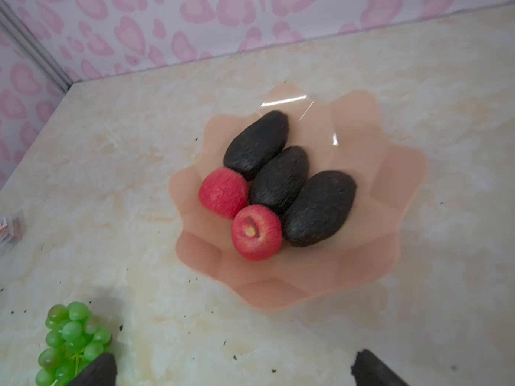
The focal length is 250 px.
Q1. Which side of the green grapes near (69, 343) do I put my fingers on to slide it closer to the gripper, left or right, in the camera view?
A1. left

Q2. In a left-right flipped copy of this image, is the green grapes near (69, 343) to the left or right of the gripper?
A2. right

